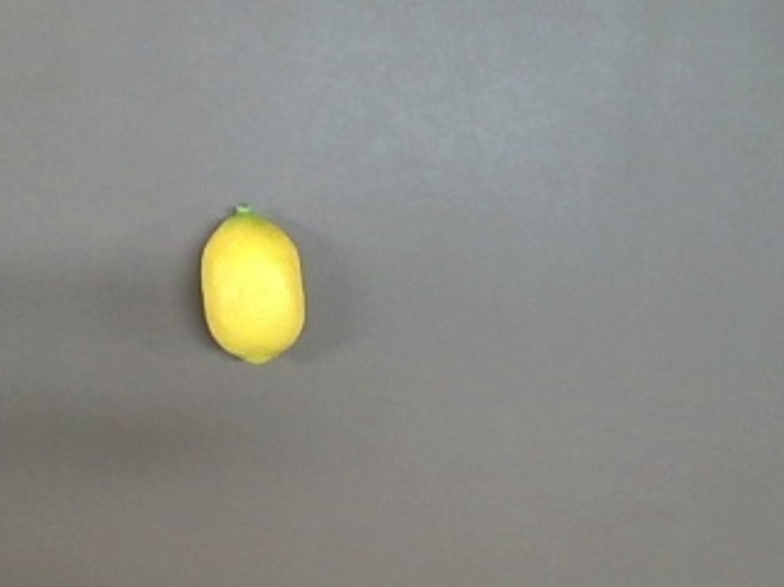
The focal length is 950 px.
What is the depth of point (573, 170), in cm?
58.7
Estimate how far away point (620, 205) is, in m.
0.59
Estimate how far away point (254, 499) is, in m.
0.62
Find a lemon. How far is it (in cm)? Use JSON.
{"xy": [254, 286], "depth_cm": 53.9}
